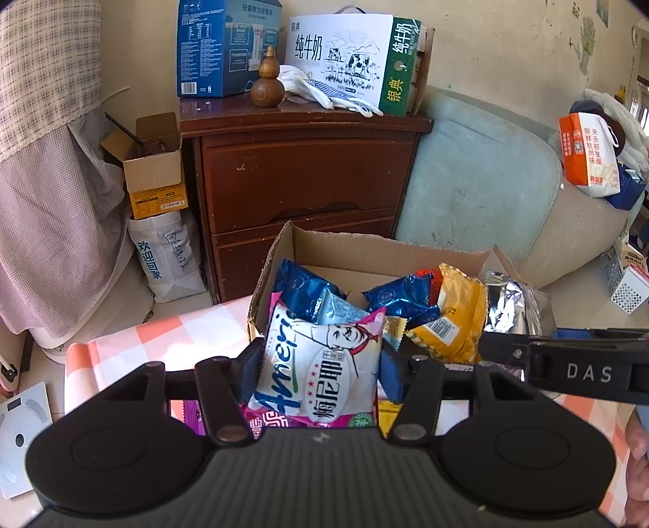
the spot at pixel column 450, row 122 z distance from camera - 50.1 cm
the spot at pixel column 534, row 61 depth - 91.5 cm
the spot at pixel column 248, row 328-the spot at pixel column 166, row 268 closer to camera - the spot at pixel column 248, row 328
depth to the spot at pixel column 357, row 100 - 47.3 cm
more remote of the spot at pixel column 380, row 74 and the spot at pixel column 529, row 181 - the spot at pixel column 380, row 74
